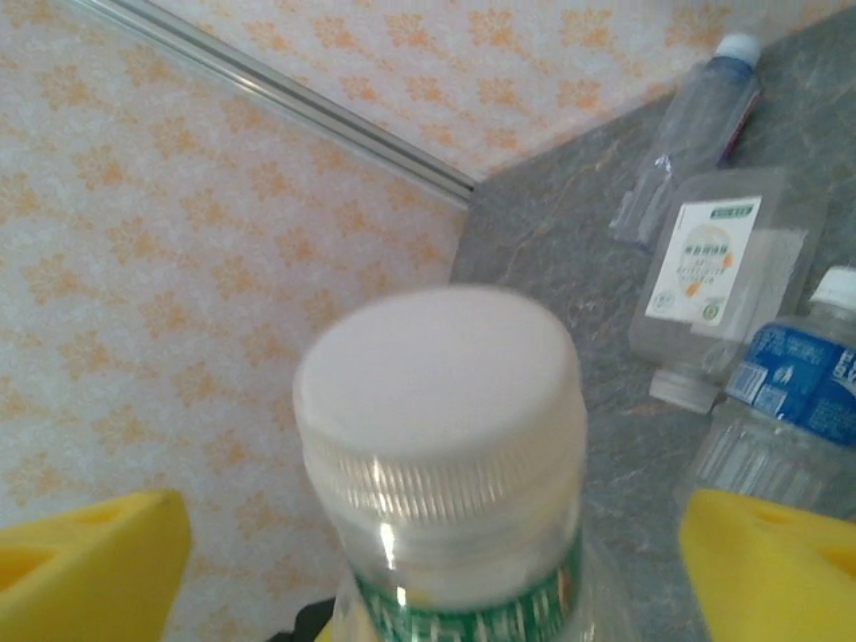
Input: Which way — left or right — should the gripper slide to avoid the blue-labelled bottle located at (712,106)?
Output: Left.
Input: If the robot picked up the blue-labelled bottle located at (712,106), would it need to carry it left or right to reach the white-capped bottle located at (442,411)?
Output: Left.
Input: With a forward move of 0.2 m, do the fingertips end up beyond where they'd be level with the blue-labelled bottle located at (712,106)? Yes or no?
Output: No.
